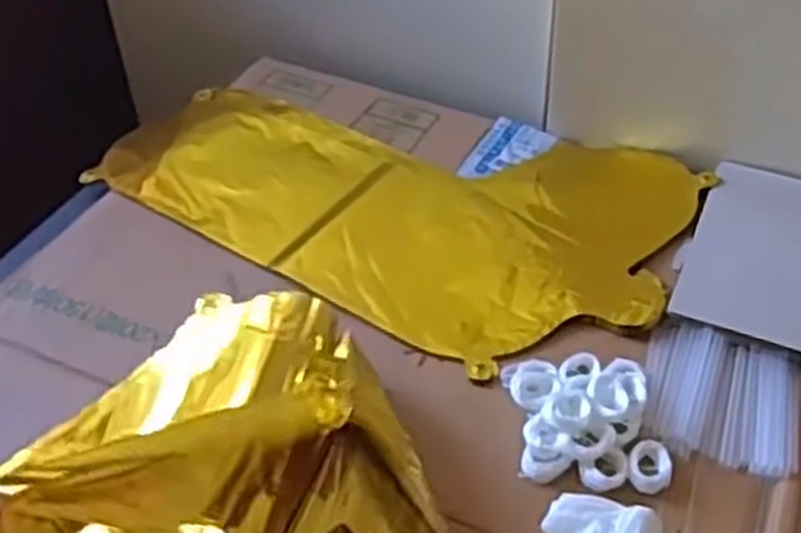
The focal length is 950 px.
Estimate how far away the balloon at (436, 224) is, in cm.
66.0
